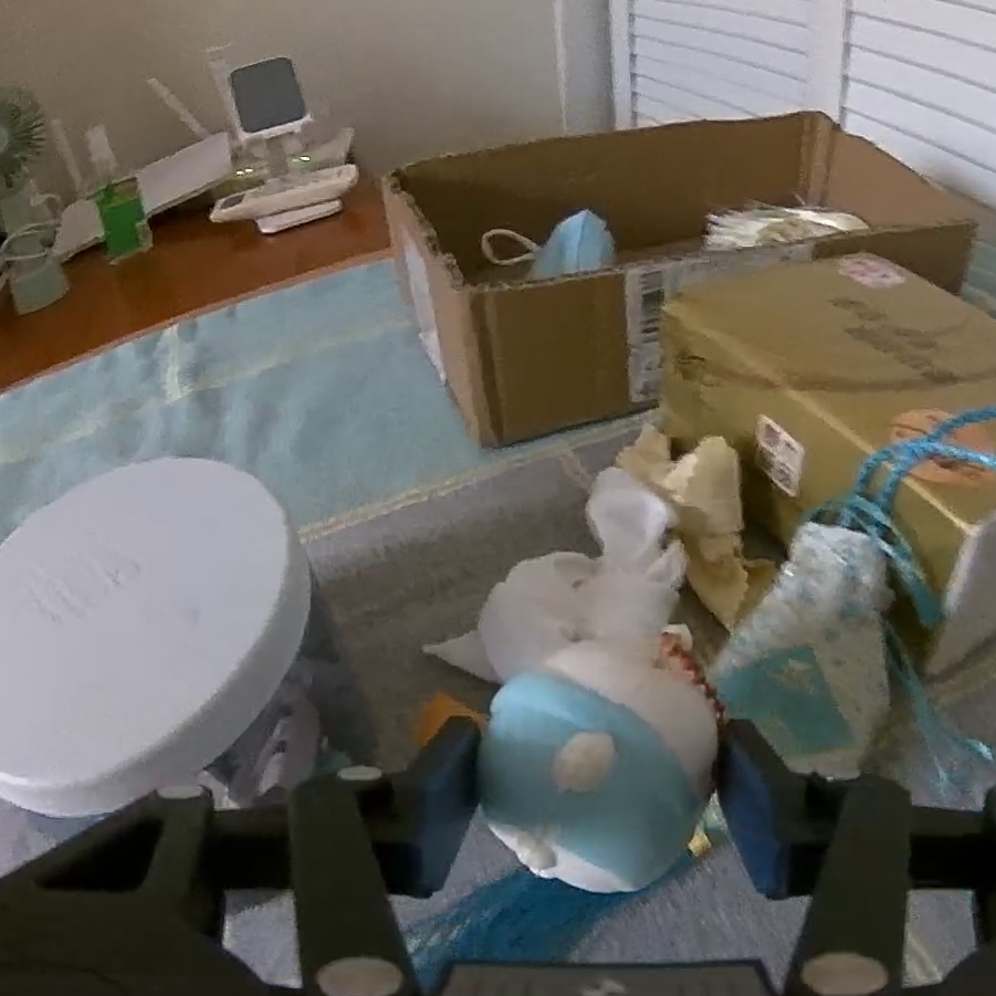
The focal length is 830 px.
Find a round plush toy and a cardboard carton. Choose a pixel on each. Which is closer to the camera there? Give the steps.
Round plush toy: at (596, 764), depth ~ 12.4 cm
Cardboard carton: at (817, 365), depth ~ 22.3 cm
Compare the depths: 12.4 < 22.3
Closer: round plush toy
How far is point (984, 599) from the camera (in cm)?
20.1
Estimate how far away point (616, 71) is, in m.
0.89
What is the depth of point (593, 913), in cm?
17.6
